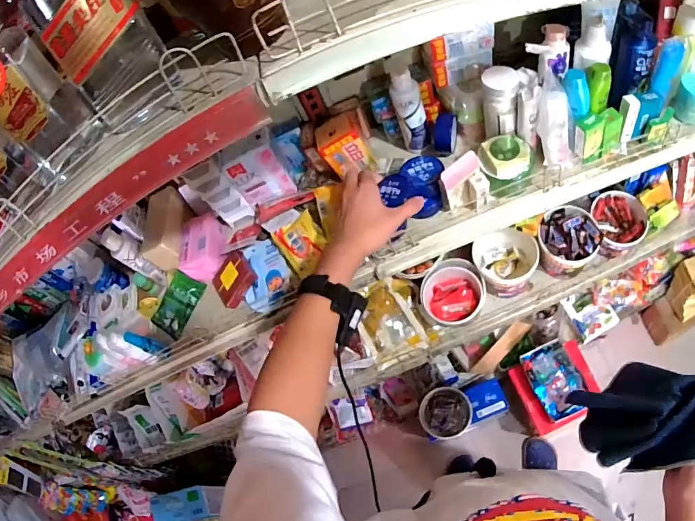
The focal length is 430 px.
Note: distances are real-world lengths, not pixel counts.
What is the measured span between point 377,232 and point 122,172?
32.2 centimetres

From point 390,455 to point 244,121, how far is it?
1286 mm

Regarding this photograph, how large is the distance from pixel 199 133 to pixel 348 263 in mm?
247

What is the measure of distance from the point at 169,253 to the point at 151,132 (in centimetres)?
40.1

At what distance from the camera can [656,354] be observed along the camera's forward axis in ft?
4.29

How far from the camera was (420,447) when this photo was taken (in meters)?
1.45

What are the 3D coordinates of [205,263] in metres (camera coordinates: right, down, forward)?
(-0.257, 0.004, 0.730)

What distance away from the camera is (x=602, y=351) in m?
1.38

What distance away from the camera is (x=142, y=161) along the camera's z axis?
13.55 inches

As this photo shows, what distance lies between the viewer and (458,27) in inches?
12.51

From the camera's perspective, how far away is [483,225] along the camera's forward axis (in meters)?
0.66

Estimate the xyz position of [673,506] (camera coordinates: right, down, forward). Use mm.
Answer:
(310, 257, 279)

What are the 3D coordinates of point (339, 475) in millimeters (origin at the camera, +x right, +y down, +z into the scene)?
(-64, 762, 1397)

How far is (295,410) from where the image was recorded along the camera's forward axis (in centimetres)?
44.0

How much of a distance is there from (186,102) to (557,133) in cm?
49.2

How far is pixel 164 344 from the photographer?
70.9 centimetres

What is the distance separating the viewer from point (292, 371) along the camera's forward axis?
0.45m
